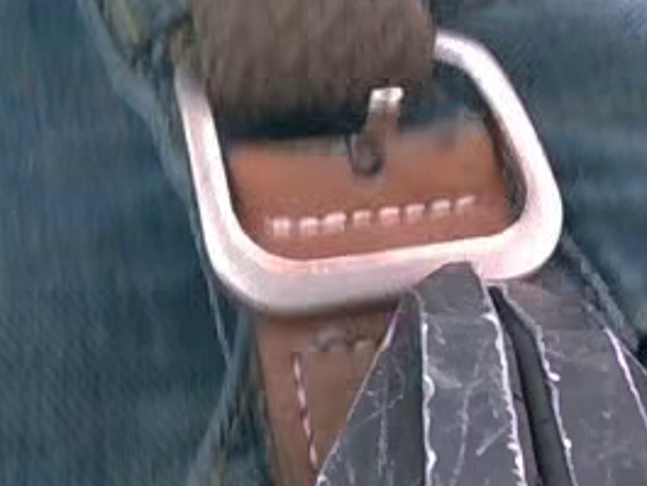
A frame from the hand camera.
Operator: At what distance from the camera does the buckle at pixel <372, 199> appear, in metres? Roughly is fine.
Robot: 0.11 m
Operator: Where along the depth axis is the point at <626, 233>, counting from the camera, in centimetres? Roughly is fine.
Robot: 11 cm
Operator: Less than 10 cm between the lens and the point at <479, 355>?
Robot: yes
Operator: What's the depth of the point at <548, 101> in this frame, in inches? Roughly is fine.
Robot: 5 in
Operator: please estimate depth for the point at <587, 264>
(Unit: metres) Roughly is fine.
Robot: 0.11 m
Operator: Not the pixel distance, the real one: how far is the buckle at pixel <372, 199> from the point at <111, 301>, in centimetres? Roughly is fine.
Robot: 3 cm
